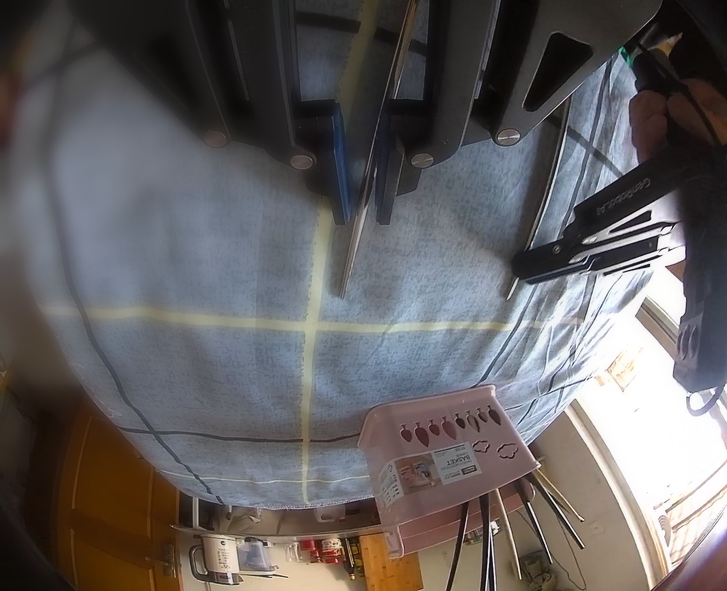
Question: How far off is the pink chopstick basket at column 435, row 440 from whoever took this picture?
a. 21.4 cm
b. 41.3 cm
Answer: a

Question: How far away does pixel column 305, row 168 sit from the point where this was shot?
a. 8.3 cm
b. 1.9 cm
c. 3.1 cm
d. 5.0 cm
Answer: a

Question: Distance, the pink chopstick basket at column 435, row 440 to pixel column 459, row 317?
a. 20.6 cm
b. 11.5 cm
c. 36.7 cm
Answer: b

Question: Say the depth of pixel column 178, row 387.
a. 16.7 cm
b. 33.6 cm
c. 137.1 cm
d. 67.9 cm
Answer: a

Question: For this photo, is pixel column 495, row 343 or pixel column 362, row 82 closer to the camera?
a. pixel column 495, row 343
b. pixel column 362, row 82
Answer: b

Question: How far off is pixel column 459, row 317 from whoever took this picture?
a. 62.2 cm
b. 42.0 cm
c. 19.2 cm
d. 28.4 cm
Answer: c

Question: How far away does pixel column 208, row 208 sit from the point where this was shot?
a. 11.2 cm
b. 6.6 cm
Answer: a

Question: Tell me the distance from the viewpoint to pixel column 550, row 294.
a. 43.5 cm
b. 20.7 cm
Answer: b

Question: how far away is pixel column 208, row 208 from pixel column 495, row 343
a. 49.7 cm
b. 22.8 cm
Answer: b

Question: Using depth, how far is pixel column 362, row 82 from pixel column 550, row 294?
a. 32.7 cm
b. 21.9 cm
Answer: b

